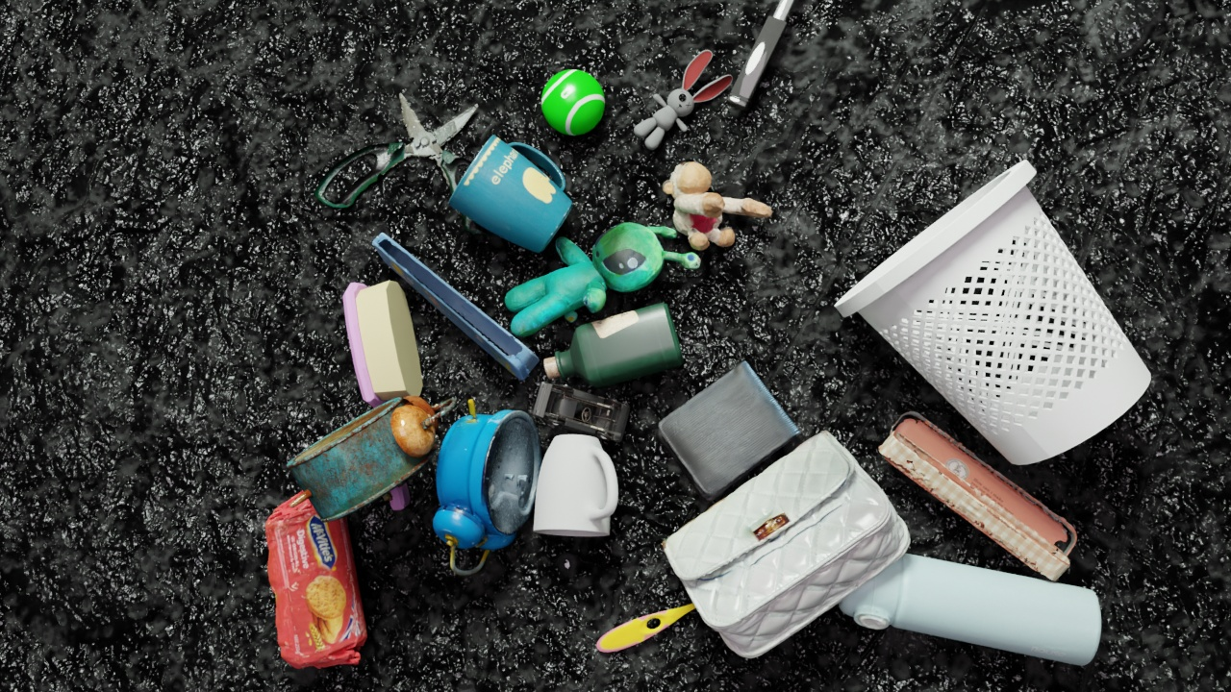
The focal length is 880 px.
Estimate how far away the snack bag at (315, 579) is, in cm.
85.5
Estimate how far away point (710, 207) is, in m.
0.84
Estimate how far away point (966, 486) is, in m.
0.77
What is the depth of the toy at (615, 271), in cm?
87.0
